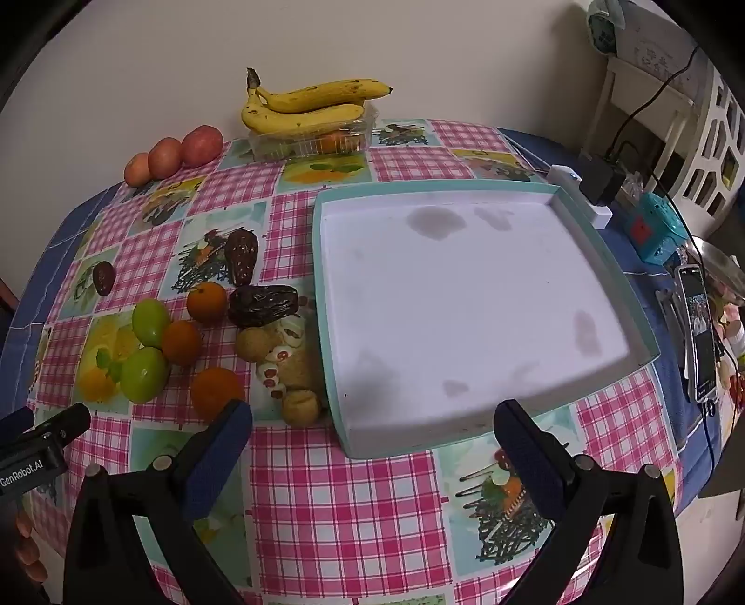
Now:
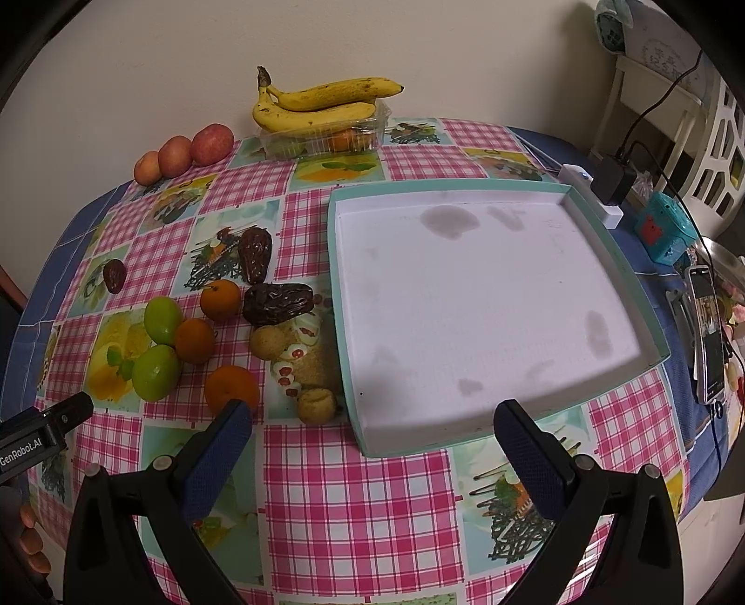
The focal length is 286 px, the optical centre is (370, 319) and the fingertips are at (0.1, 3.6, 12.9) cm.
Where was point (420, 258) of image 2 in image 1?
[405, 260]
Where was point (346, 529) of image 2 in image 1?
[332, 531]
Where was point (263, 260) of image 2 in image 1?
[249, 262]
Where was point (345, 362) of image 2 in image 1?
[329, 363]
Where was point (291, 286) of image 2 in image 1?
[276, 288]
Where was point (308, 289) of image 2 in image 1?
[292, 291]
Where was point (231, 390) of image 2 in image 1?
[217, 391]
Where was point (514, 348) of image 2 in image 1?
[500, 349]
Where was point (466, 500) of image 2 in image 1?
[452, 501]
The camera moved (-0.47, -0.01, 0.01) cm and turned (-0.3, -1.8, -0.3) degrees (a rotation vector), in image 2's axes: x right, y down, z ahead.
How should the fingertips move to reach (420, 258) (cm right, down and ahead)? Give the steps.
In image 1: (405, 260)
Lens distortion: small
Corrected for the turn = (405, 260) rotated by (0.3, 1.8, 0.3) degrees = (415, 258)
Parallax in x = 415 - 420 = -5 px, too small to triangulate
Estimated depth: about 24.1 cm
Right of the camera: about 4.3 cm
Down from the camera: about -5.3 cm
Offset = (right, down, depth) - fingertips = (4.3, -5.3, 24.1) - (0.1, 3.6, 12.9) = (4.2, -8.9, 11.2) cm
Would closing now pinch that exact spot? no
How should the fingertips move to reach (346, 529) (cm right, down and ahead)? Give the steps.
In image 1: (332, 531)
Lens distortion: too large to triangulate
Estimated depth: about 14.2 cm
Right of the camera: about -1.5 cm
Down from the camera: about 13.0 cm
Offset = (right, down, depth) - fingertips = (-1.5, 13.0, 14.2) - (0.1, 3.6, 12.9) = (-1.6, 9.4, 1.3) cm
Would closing now pinch that exact spot? no
